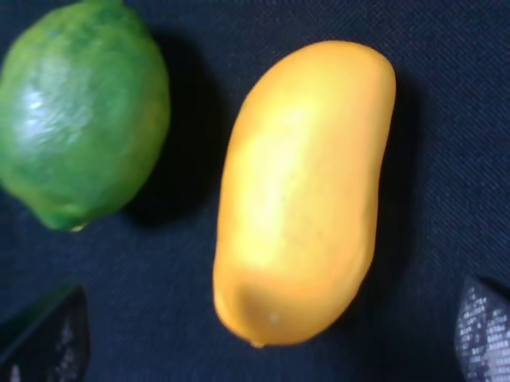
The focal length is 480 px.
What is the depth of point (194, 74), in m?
0.218
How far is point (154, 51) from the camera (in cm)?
19.5
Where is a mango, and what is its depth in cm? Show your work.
Position in the image: (303, 192)
Opposite edges: (280, 344), (321, 42)
Apparent size = √((321 − 280)² + (344 − 42)²) = 305 px
Physical size ≈ 11.1 cm
Distance from the camera = focal length × physical size / apparent size = 480 × 11.1 / 305 = 17.5 cm
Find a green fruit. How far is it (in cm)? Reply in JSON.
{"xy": [80, 111], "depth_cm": 17.2}
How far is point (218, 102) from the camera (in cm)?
21.9
